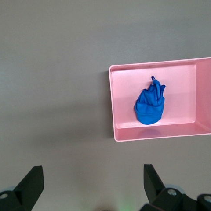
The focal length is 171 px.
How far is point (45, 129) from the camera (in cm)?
64.4
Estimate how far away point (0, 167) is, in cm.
67.7
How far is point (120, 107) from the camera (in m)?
0.626
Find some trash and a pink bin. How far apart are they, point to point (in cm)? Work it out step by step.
Trash: pixel (149, 105), depth ~ 59.9 cm
Pink bin: pixel (161, 133), depth ~ 56.6 cm
Offset in the image plane ~ 9.9 cm
Depth offset = 59.9 - 56.6 = 3.3 cm
Total distance = sqrt(offset in the image plane**2 + depth offset**2) = sqrt(9.9**2 + 3.3**2) = 10.4 cm
